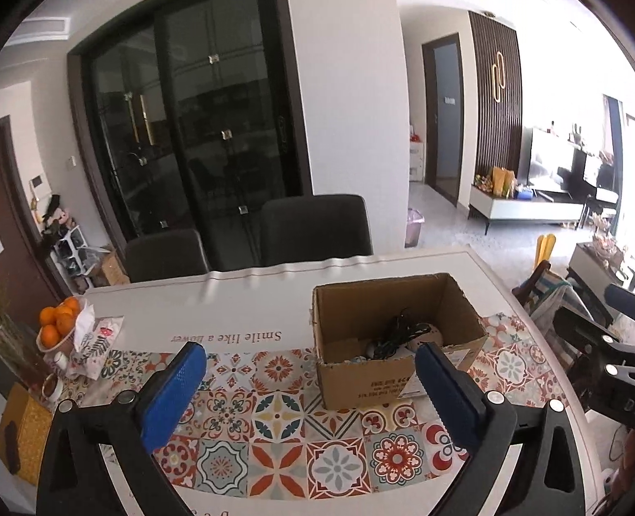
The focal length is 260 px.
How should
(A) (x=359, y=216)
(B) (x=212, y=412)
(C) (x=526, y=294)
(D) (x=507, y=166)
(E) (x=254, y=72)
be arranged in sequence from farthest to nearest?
1. (D) (x=507, y=166)
2. (E) (x=254, y=72)
3. (A) (x=359, y=216)
4. (C) (x=526, y=294)
5. (B) (x=212, y=412)

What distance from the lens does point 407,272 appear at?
647mm

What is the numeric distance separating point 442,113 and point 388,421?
378.8cm

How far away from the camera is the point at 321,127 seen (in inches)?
49.55

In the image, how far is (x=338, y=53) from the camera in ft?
3.366

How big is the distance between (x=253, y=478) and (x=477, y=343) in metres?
0.377

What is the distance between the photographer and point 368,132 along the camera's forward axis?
129.2cm

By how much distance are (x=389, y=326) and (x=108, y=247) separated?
2069 millimetres

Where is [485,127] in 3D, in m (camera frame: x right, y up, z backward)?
(1.692, 1.336, -1.899)

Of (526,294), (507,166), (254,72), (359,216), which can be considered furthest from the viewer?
(507,166)

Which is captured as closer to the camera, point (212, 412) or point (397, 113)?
point (212, 412)

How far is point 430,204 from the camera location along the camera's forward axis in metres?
2.814

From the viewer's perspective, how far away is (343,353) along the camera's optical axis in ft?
1.461

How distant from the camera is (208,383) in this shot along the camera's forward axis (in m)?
0.417

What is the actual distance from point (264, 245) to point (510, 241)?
2.423 m

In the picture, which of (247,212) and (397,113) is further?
(247,212)

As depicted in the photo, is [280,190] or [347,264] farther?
[280,190]

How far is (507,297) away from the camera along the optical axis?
1.676ft

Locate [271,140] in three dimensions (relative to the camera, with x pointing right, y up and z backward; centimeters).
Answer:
(-26.4, 69.5, -137.4)

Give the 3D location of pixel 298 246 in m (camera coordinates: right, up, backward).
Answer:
(-0.066, 0.039, -0.872)

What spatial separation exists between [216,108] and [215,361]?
54.93 inches

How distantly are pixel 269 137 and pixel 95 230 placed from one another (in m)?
1.511

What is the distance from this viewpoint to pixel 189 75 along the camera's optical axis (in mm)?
1074
